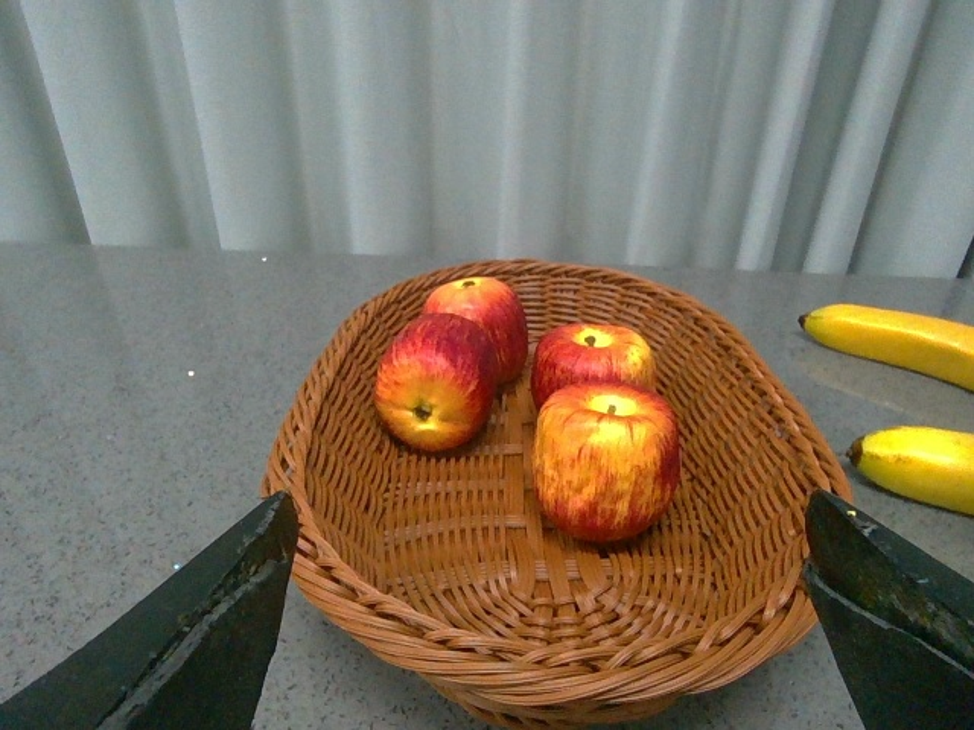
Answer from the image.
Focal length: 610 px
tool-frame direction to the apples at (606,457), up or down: down
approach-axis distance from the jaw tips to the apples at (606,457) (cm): 12.2
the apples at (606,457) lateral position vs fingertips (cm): right: 4.1
